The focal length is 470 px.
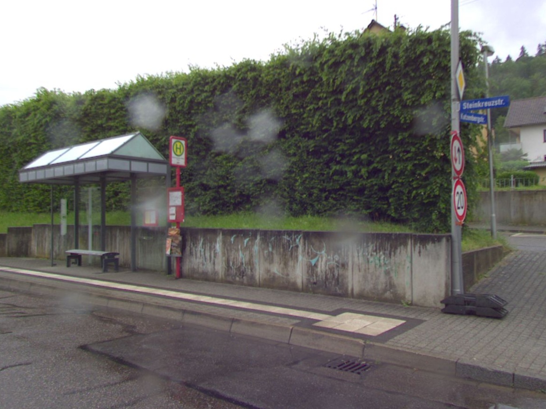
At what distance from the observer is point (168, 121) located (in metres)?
13.5

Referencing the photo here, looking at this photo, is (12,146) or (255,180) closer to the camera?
(255,180)

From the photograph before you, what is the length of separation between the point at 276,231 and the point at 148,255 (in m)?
4.52

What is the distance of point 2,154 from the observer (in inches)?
743

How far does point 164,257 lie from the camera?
1133 centimetres

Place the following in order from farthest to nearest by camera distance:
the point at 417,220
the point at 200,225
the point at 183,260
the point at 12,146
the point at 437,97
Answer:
the point at 12,146 → the point at 200,225 → the point at 183,260 → the point at 417,220 → the point at 437,97

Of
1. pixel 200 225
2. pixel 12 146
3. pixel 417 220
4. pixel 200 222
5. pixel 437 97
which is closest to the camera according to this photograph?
pixel 437 97

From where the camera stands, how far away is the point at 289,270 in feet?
27.6

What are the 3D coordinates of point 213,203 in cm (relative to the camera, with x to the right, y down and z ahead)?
(-166, -4, 1308)

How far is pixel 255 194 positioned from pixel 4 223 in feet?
36.7

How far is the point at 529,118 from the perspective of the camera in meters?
6.43

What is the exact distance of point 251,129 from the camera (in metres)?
11.8

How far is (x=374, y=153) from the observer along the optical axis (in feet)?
32.2

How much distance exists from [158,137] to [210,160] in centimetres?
192

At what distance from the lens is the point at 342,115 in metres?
9.91

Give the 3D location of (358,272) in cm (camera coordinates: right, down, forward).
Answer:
(138, 106, 757)

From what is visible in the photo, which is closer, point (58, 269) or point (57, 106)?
point (58, 269)

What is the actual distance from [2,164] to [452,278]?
1888cm

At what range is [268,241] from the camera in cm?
872

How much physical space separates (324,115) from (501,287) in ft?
17.3

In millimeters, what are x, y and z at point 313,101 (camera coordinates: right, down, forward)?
(909, -2212, 10380)

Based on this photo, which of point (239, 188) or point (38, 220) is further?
point (38, 220)

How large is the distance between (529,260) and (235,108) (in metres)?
7.35
